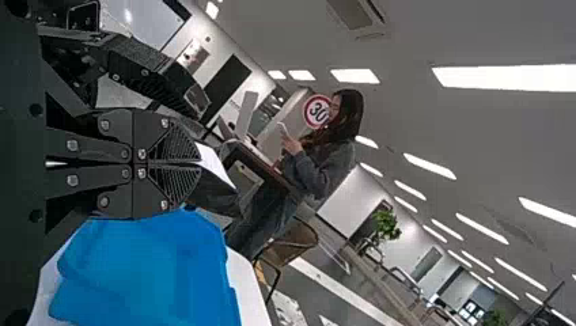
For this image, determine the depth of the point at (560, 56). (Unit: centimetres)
196.7
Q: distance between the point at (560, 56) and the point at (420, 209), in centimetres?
519.2
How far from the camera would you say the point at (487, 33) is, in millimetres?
2188
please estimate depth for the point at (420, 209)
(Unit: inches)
263.9
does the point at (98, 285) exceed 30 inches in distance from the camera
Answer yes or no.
no
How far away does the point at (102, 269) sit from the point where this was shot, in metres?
0.414
